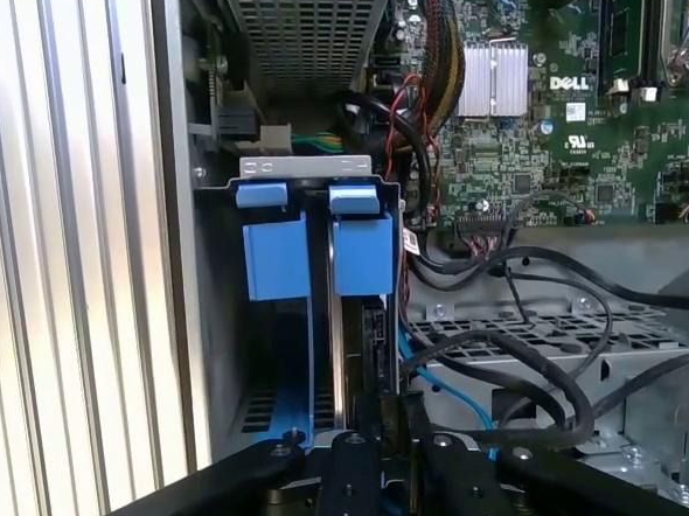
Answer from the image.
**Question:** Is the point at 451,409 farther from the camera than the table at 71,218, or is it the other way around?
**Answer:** table at 71,218

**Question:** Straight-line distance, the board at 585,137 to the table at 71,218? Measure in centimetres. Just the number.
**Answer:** 34.0

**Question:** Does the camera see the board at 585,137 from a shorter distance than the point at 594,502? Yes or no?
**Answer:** no

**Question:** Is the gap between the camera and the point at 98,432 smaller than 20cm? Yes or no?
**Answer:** no

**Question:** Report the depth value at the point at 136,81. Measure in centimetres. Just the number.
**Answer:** 30.3

